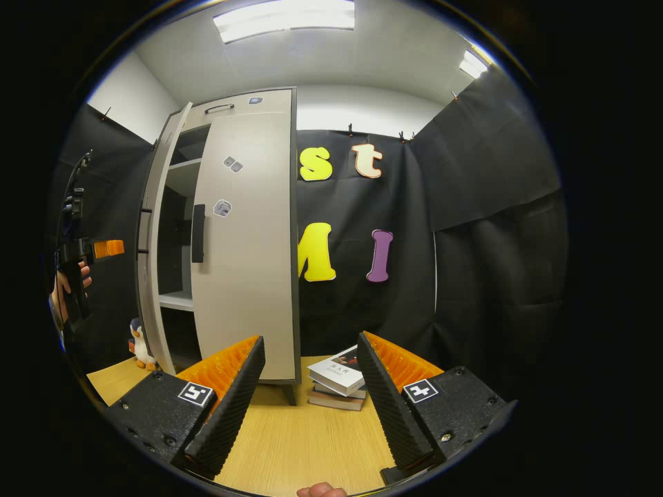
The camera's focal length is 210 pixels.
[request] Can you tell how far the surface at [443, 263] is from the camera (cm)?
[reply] 96.2 centimeters.
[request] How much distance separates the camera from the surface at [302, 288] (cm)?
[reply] 95.0 centimeters.
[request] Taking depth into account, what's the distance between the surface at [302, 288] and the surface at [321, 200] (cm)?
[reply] 48.4 centimeters.
